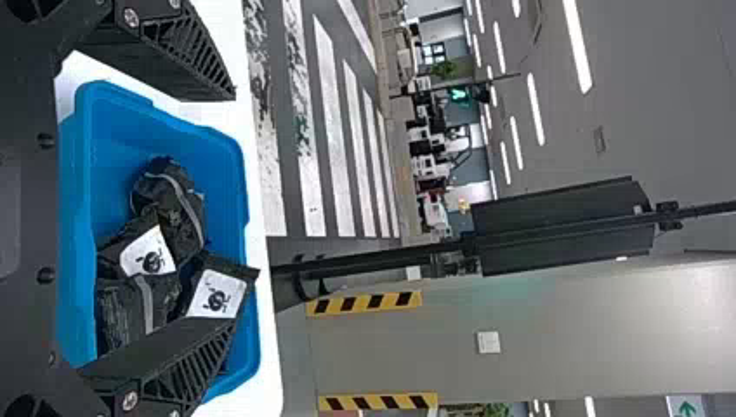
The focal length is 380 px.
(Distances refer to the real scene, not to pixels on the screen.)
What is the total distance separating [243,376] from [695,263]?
2.544 metres

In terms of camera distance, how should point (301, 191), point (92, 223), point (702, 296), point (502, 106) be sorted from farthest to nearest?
point (502, 106) > point (301, 191) > point (702, 296) > point (92, 223)

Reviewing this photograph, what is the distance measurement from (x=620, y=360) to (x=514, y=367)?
0.575 m

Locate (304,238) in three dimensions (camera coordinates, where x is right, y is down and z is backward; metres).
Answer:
(-0.505, 0.235, -2.758)

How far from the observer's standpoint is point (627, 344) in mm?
2107

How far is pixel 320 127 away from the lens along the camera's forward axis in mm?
3434

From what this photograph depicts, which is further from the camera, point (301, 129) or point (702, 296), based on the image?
point (301, 129)

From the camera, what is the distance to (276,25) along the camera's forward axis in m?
2.826

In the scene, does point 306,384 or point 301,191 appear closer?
point 306,384

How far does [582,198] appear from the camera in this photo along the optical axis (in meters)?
1.628

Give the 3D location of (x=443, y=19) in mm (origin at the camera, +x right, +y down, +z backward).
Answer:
(1288, -3453, -6935)

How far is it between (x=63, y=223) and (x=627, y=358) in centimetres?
260.0

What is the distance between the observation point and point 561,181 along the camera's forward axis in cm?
549.9

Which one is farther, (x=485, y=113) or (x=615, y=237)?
(x=485, y=113)

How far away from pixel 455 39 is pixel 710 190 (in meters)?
5.345

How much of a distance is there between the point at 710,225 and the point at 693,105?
828 mm

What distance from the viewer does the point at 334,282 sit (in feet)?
10.275

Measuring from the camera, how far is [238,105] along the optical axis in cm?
69.6

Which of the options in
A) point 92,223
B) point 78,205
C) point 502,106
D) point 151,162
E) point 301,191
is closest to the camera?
point 78,205

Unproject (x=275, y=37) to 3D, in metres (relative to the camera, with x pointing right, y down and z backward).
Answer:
(-0.722, -1.240, -2.747)

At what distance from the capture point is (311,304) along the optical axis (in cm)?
259.5

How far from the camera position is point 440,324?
2.370 metres

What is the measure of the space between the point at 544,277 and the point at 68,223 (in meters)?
2.410
